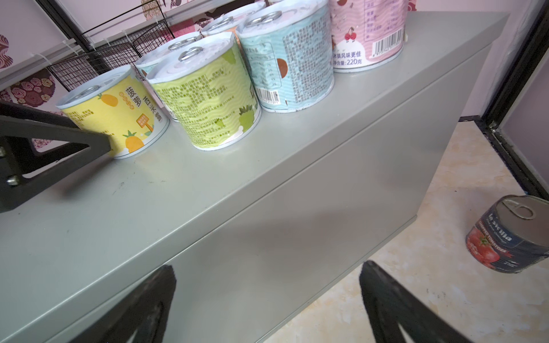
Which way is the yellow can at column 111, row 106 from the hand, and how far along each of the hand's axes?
13.7 cm left, then 5.2 cm up, then 11.6 cm forward

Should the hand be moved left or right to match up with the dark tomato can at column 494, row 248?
right

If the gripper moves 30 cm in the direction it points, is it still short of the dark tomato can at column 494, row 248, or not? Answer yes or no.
no

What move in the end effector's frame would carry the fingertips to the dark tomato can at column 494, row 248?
35.4 cm right, then 15.7 cm down, then 14.4 cm forward

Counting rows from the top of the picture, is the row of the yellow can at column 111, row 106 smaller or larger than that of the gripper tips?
smaller

